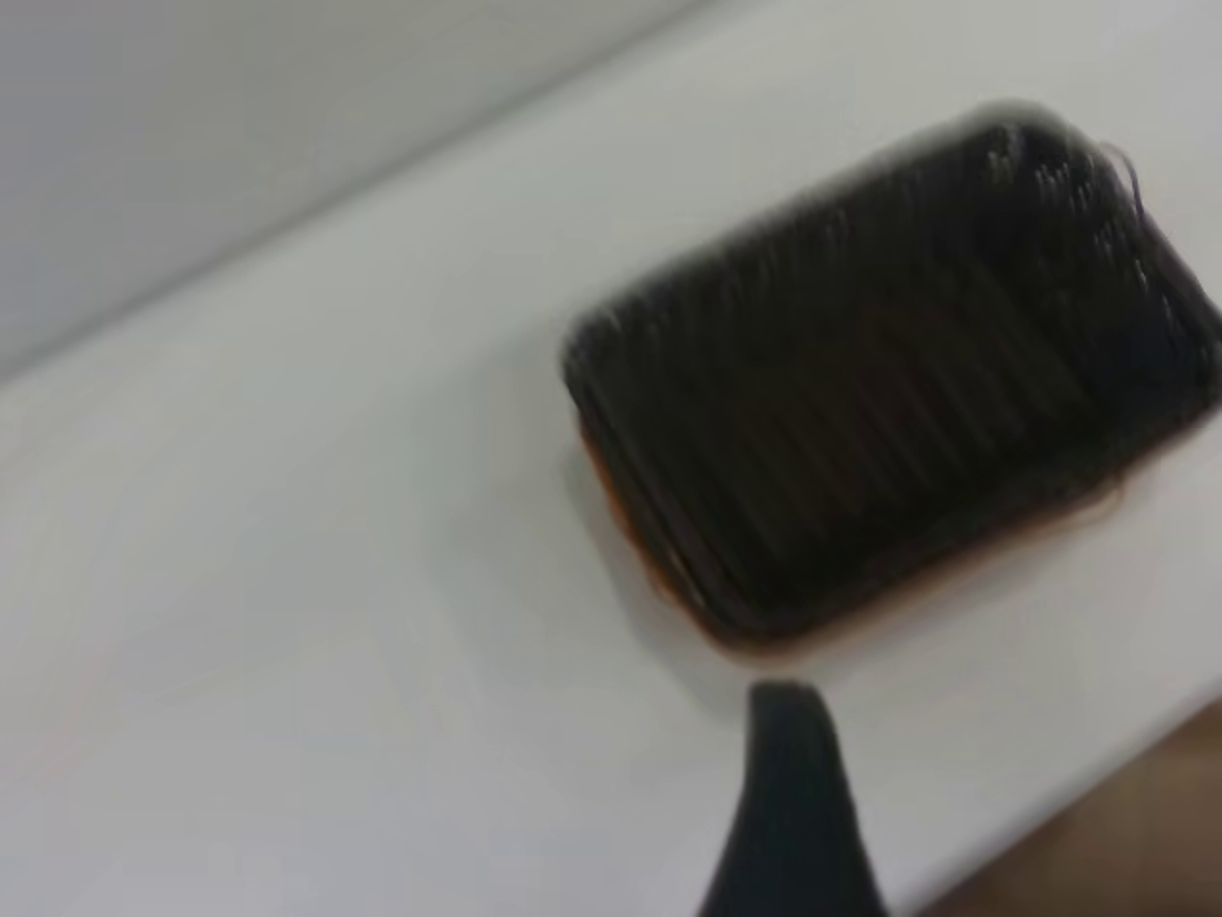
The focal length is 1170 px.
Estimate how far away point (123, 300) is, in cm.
76.1
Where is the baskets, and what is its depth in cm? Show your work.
Pixel: (896, 383)
Edge pixels: (619, 505), (1167, 242)
Size in the image = √((1167 − 619)² + (505 − 242)²) = 608 px
True size ≈ 31.8 cm
Depth = focal length × true size / size in the image = 1170 × 31.8 / 608 = 61.2 cm
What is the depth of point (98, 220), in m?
0.705
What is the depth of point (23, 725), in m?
0.653
